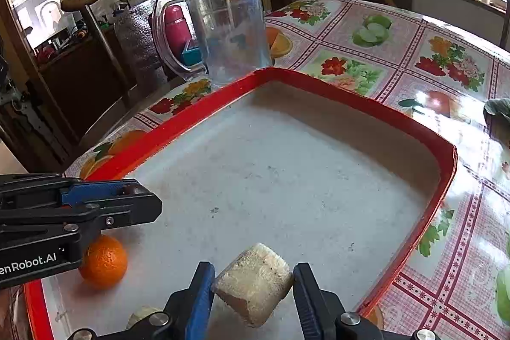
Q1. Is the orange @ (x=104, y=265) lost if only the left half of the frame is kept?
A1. no

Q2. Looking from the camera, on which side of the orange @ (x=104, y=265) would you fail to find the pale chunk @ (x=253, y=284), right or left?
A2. left

